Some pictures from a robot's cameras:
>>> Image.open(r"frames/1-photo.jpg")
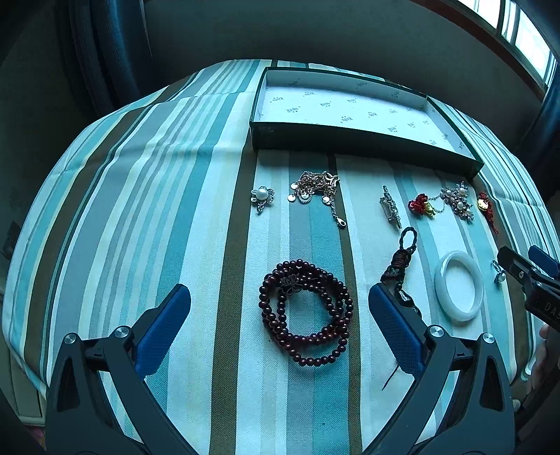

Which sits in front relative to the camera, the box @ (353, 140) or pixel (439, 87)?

the box @ (353, 140)

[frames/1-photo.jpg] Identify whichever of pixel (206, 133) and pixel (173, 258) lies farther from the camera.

pixel (206, 133)

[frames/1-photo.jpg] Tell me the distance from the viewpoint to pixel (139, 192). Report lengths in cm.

~19.2 cm

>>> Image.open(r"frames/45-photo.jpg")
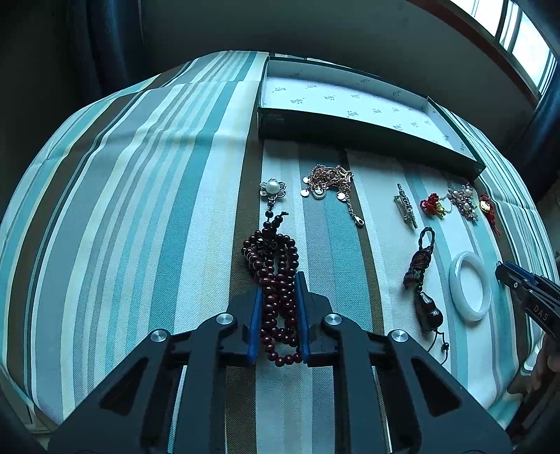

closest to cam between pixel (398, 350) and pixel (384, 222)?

pixel (398, 350)

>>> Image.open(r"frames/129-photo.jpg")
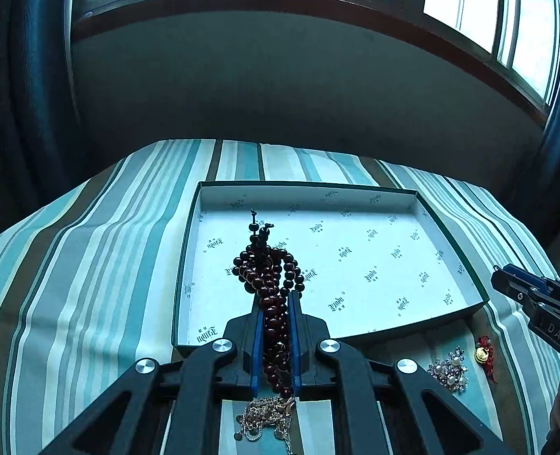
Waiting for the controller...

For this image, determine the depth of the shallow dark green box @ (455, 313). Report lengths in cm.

~19.6 cm

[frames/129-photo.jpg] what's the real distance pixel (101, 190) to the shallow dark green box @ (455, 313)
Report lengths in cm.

~56.2 cm

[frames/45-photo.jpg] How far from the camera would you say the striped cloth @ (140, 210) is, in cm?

~14.7 cm

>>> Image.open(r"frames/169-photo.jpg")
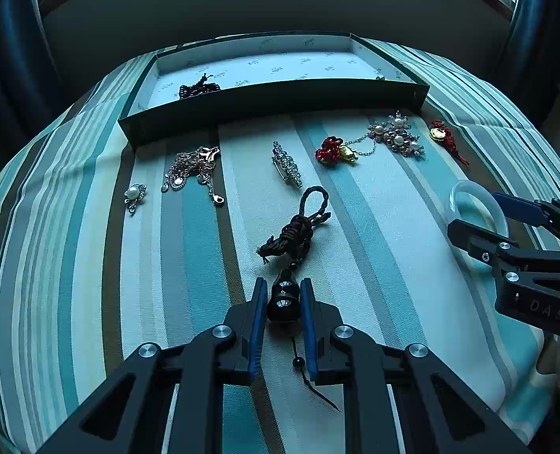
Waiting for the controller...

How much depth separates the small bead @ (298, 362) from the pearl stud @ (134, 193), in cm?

~5.2 cm

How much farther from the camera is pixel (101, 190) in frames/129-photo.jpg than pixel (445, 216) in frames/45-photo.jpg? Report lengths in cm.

19.0 cm

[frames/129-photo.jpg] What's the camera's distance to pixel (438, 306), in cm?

~23.8 cm

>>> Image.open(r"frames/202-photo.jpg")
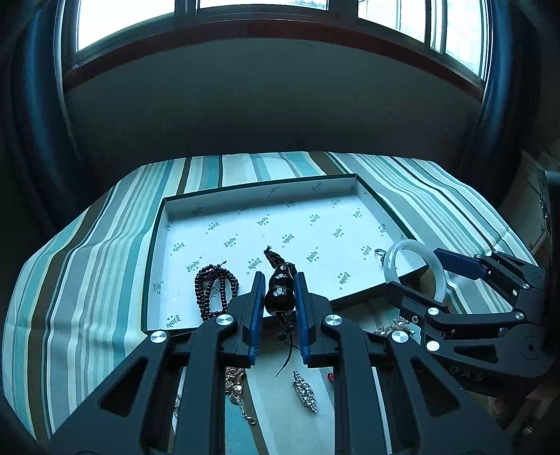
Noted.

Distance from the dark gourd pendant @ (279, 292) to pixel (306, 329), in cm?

~3.7 cm

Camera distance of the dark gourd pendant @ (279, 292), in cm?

~11.1 cm

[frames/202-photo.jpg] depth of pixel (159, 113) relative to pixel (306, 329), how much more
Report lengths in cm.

~49.9 cm

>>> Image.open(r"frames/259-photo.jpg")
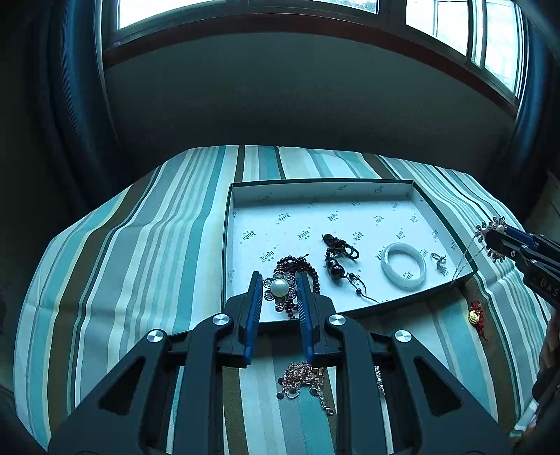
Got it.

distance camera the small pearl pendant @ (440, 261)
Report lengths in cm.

~24.4 cm

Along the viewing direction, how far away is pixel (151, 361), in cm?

~5.1 cm

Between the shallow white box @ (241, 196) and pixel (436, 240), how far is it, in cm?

~32.9 cm

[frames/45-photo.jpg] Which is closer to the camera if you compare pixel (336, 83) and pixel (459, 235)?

pixel (459, 235)

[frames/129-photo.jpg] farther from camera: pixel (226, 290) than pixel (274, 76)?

no

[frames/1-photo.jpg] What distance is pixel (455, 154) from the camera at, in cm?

~19.7 cm

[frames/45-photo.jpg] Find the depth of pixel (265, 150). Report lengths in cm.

~19.4 cm

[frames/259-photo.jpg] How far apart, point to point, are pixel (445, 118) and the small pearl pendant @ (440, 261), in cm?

~81.3 cm

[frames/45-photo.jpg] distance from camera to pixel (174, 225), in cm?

~14.4 cm

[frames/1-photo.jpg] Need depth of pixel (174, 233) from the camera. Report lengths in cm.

~16.9 cm

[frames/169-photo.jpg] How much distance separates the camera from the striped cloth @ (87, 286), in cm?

~12.8 cm

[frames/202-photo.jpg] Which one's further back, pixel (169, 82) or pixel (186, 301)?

pixel (169, 82)

